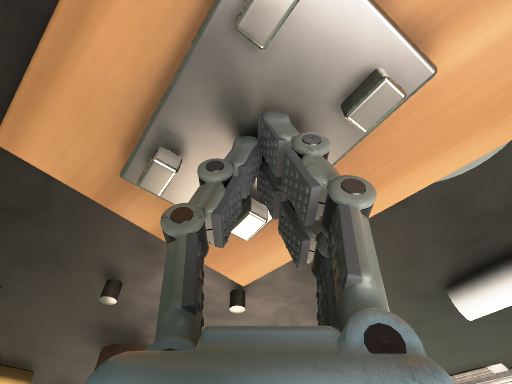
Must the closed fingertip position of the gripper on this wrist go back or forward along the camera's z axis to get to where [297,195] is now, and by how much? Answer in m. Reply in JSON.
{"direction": "back", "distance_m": 0.040}

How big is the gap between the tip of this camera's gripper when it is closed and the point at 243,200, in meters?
0.036

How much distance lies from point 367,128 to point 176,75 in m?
0.085

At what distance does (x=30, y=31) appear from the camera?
0.471 ft

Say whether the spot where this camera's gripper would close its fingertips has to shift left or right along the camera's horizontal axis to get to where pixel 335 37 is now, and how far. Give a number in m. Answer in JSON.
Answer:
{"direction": "right", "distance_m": 0.029}

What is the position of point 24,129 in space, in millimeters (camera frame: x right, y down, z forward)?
(-127, -34, 163)

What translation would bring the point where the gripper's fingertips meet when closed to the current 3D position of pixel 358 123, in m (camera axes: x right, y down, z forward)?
(0.041, -0.013, -0.020)

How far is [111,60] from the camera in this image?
13.8 centimetres

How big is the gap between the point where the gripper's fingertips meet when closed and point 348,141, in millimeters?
44

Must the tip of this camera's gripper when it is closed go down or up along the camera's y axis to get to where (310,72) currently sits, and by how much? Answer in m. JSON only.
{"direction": "up", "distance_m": 0.035}

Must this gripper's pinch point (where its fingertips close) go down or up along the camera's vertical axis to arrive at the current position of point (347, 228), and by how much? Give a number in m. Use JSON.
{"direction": "down", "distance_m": 0.026}

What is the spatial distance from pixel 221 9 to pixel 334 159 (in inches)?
3.34

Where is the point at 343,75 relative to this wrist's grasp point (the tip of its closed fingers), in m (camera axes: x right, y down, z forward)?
(0.035, -0.034, -0.020)

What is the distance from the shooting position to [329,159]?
0.500ft

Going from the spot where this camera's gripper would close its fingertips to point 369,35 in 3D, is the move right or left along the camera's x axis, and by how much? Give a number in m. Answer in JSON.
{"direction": "right", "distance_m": 0.042}

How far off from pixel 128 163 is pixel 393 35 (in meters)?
0.137

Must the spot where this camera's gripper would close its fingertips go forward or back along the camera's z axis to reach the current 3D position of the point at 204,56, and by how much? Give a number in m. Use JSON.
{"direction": "back", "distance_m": 0.023}

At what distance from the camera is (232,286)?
0.981ft

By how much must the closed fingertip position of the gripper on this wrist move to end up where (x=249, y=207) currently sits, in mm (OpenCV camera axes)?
(-6, 24, 18)

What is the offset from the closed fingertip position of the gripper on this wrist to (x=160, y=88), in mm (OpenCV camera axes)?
(-49, -35, 1)
